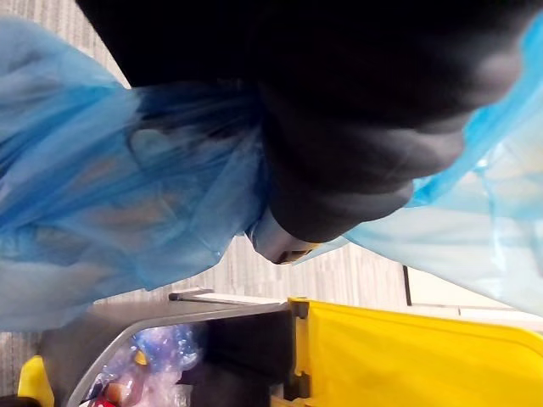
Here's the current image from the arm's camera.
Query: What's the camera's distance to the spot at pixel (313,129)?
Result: 0.063 m
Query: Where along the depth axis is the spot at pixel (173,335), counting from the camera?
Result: 0.525 m
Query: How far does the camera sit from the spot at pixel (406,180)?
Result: 0.068 m
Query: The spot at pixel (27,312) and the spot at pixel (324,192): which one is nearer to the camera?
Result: the spot at pixel (324,192)
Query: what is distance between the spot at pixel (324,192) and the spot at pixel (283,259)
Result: 0.063 m
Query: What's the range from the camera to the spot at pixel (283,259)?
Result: 0.130 m
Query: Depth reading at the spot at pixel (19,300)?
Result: 0.102 m
